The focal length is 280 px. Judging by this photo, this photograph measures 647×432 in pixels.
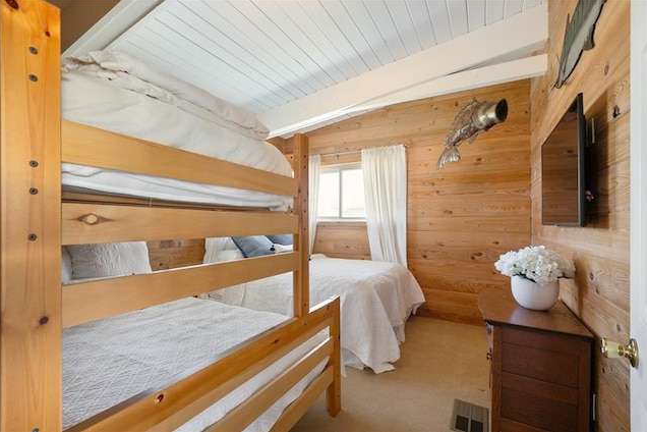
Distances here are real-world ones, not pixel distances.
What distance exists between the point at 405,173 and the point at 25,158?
3377 millimetres

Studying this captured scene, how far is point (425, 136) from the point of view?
135 inches

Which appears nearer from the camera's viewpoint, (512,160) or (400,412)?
(400,412)

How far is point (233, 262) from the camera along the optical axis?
100cm

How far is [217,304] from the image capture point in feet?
6.17

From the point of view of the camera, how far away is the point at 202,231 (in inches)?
34.1

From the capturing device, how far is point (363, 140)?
12.7ft

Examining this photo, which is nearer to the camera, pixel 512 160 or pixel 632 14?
pixel 632 14

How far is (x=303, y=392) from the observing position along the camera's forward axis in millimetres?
1340

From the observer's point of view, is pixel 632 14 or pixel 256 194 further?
pixel 256 194

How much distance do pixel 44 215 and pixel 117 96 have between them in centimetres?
35

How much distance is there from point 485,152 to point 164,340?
3.38 metres

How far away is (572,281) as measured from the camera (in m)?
1.54

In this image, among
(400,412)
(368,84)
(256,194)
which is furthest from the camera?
(368,84)

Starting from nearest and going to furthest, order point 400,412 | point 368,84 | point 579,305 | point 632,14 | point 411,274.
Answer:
point 632,14 → point 579,305 → point 400,412 → point 368,84 → point 411,274

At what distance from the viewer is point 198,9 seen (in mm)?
1772

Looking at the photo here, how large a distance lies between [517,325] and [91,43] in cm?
297

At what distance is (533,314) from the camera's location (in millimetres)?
1399

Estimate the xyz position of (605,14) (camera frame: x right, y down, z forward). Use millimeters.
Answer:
(1168, -831, 1137)

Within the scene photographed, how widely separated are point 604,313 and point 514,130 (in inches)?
95.5

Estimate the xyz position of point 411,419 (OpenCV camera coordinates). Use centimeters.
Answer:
(52, 120, 163)

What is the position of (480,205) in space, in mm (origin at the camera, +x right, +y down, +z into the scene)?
(1765, -120, 3087)

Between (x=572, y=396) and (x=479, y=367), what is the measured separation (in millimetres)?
1100
